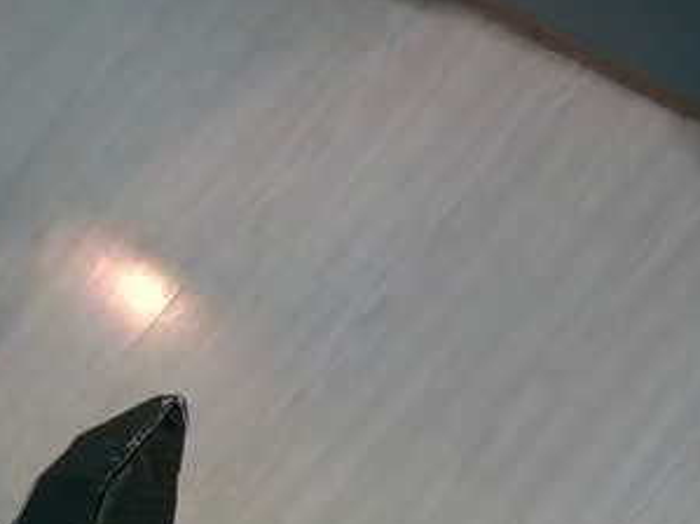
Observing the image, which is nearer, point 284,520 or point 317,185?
point 284,520

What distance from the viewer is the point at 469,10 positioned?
3.147ft

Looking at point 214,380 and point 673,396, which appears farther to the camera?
point 214,380

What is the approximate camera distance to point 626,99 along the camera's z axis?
33.45 inches

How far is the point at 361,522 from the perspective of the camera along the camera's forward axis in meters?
0.771

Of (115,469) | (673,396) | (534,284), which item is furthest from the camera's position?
(534,284)

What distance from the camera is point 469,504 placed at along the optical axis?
743mm

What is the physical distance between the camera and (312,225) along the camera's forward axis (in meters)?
0.922

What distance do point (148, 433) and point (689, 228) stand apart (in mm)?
743

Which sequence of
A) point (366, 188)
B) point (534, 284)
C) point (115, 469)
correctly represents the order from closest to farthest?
1. point (115, 469)
2. point (534, 284)
3. point (366, 188)

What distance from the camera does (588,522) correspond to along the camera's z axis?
0.702m

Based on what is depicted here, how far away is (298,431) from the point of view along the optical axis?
832 millimetres

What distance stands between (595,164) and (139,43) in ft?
1.865

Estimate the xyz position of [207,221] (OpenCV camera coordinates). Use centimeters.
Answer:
(-14.3, -4.0, 97.5)

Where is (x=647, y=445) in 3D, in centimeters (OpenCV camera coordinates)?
(22.4, 13.9, 71.2)

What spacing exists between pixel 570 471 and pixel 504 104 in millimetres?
353

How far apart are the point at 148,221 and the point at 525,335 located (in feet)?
1.396

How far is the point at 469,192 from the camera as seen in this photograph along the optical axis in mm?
871

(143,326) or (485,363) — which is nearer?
(485,363)

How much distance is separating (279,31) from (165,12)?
0.551ft

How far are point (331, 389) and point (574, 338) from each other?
21.5 centimetres

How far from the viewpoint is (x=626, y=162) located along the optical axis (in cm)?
82.3

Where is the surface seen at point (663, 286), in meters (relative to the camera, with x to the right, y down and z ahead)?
(0.252, 0.020, 0.763)
